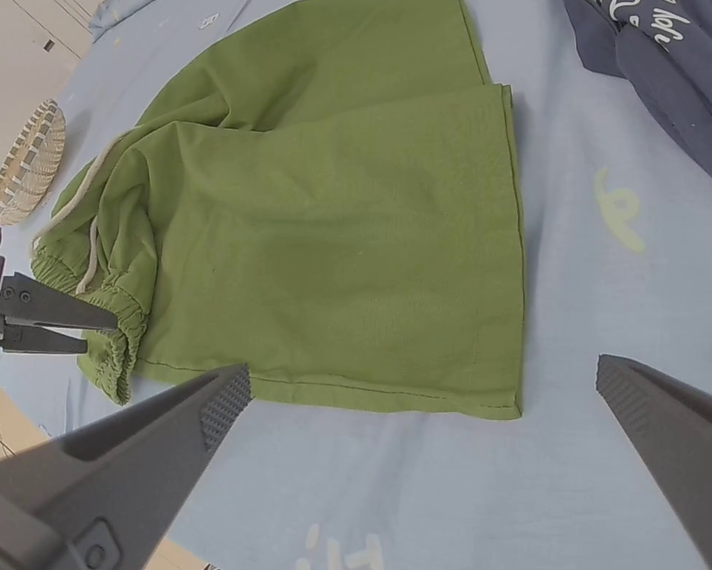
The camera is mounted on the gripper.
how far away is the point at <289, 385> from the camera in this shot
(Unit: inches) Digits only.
9.2
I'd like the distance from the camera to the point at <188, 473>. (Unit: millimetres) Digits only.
82
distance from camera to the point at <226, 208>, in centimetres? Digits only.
28.6
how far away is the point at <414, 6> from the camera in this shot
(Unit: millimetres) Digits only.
267
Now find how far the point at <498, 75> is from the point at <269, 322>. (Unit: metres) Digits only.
0.232
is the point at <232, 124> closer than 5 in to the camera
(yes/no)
No
